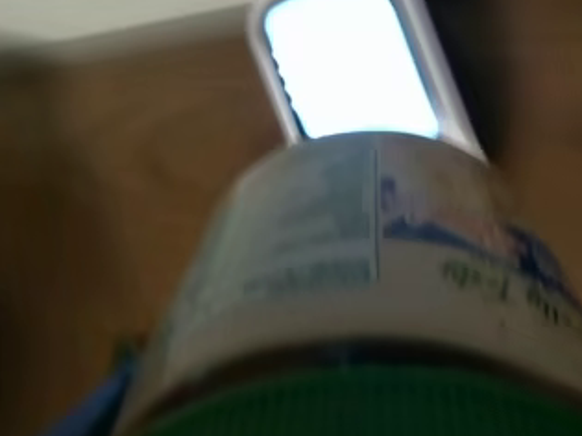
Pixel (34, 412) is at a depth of 49.2 centimetres.
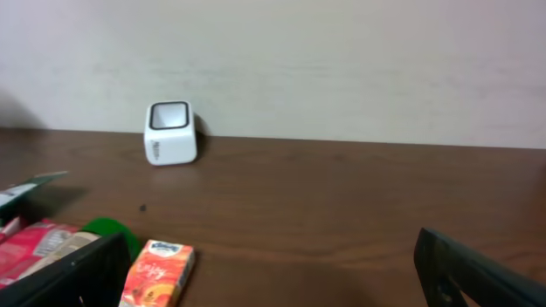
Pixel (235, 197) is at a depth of 42.8 centimetres.
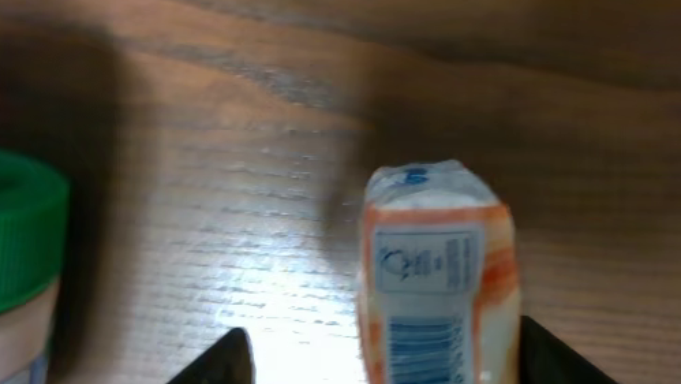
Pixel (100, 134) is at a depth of 13.2 centimetres.
